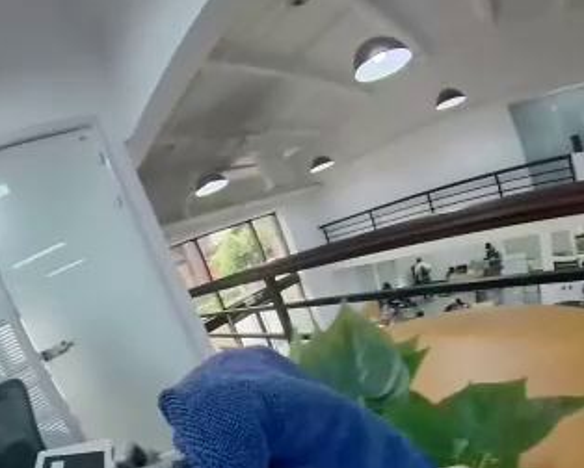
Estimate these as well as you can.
Query: Given the surface at x=19, y=374 and the surface at x=177, y=270, return the one farther from the camera.
1. the surface at x=19, y=374
2. the surface at x=177, y=270
Result: 2. the surface at x=177, y=270
Query: From this vantage point, how far off is the surface at x=268, y=175?
1. 718 cm
2. 509 cm
Result: 2. 509 cm
Query: Please verify whether the lens is less than 57 cm from the surface at x=17, y=130.
1. No
2. Yes
Result: 1. No
Query: Estimate the camera's range to the surface at x=123, y=398.
1. 263 cm
2. 69 cm
3. 135 cm
Result: 3. 135 cm
Query: From this vantage point, how far off is the surface at x=80, y=309?
1. 273 cm
2. 135 cm
Result: 2. 135 cm
Query: Along the viewing direction, how far away is the surface at x=140, y=416?
1. 229 cm
2. 138 cm
Result: 2. 138 cm
Query: Give the 3D distance separating the surface at x=123, y=398 and the surface at x=177, y=270.
1. 95 cm
2. 46 cm
3. 197 cm
Result: 1. 95 cm
